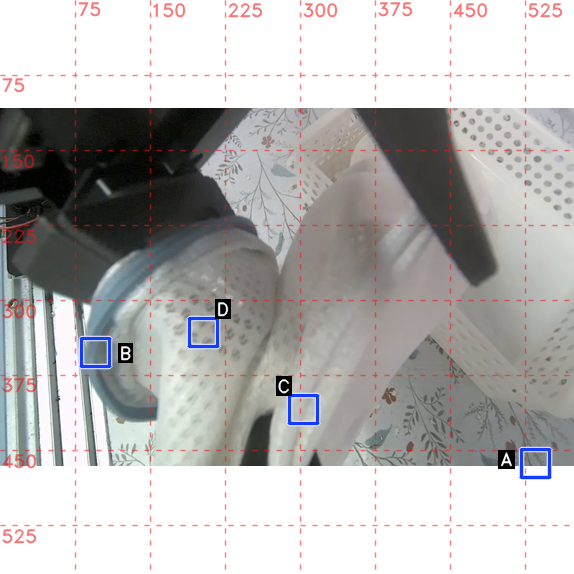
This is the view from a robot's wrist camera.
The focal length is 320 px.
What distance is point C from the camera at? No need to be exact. 76 mm
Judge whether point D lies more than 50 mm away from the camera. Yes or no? Yes
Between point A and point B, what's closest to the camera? Point B
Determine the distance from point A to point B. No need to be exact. 423 mm
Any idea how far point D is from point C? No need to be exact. 30 mm
